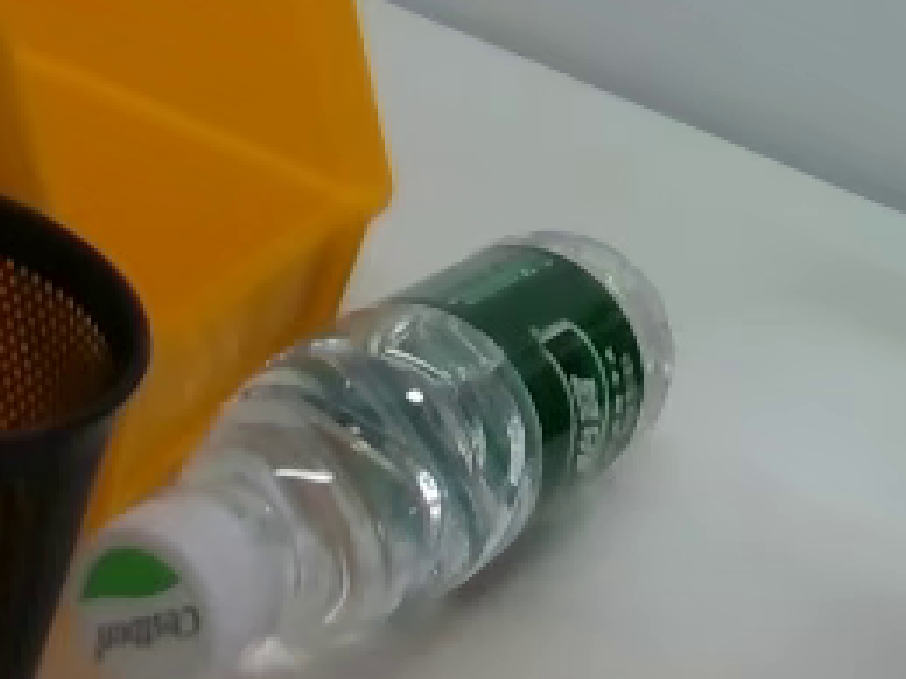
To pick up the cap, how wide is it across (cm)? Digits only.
3.5
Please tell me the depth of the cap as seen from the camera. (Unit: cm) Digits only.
36.2
